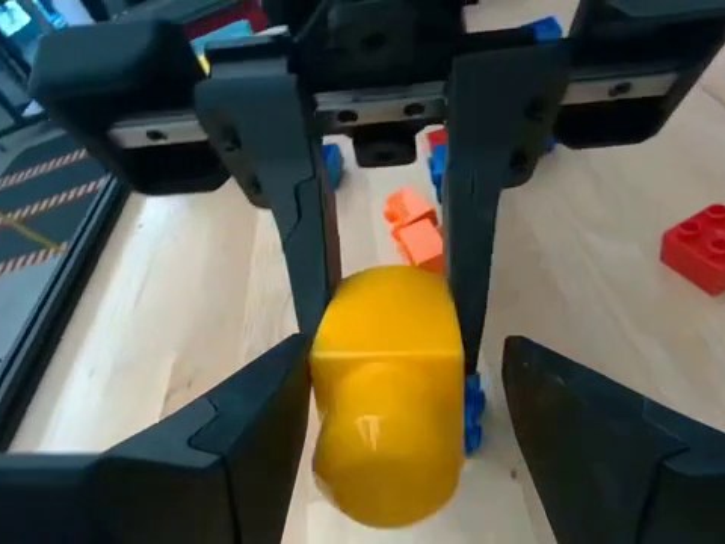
If the red block located at x=718, y=247 and the yellow block located at x=385, y=352 were accidentally swapped, on which side of the yellow block located at x=385, y=352 would the red block located at x=718, y=247 then be, left or right?
left
Suppose the yellow block located at x=385, y=352 slid a tiny bit right within the picture. Would its on-screen distance from the red block located at x=718, y=247 grow?
no
If you rotated this photo by 180 degrees, would the yellow block located at x=385, y=352 be the lower of the two, compared with the red block located at x=718, y=247?
no
If the screen darkens row by row starting at the bottom, which of the red block located at x=718, y=247 or the yellow block located at x=385, y=352 goes dark first?
the yellow block
